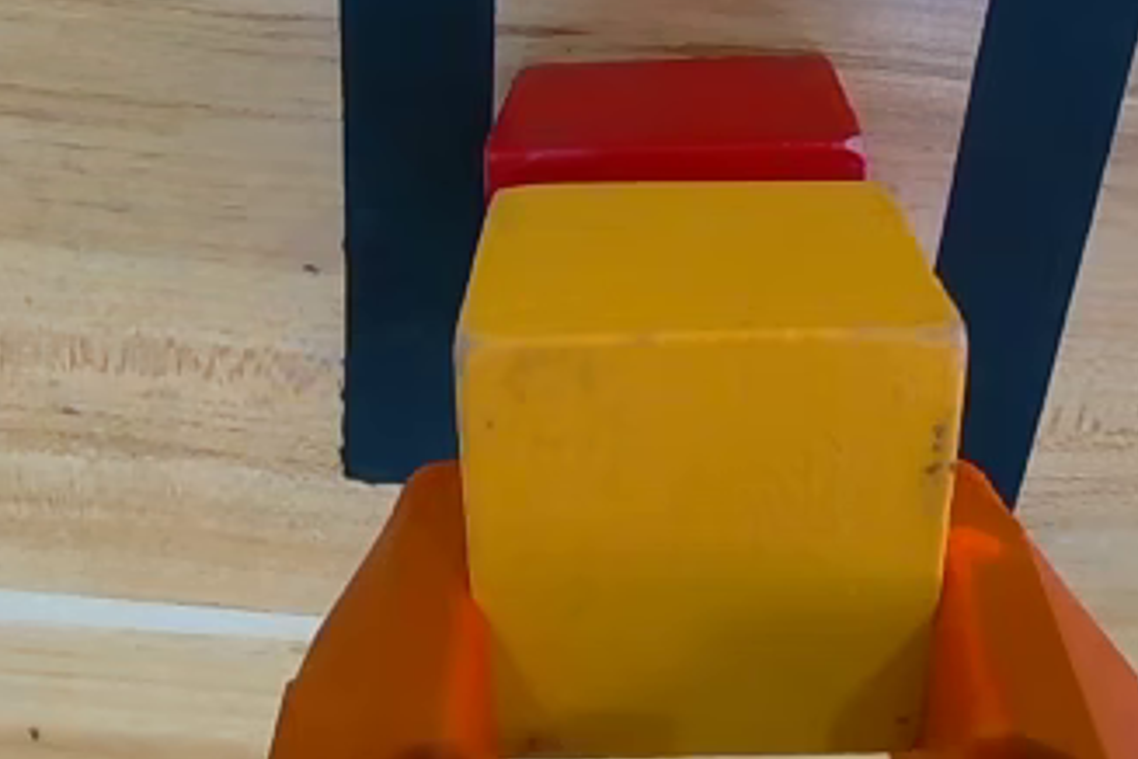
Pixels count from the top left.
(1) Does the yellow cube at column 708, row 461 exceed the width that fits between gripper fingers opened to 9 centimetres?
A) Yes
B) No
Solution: B
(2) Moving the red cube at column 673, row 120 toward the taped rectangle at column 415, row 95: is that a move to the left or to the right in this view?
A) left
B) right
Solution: A
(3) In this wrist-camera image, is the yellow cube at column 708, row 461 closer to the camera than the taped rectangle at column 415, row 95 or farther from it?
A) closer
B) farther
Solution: A
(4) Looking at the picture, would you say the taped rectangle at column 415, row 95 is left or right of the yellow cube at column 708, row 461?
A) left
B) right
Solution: A
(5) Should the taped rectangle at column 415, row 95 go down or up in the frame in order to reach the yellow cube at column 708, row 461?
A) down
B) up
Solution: A
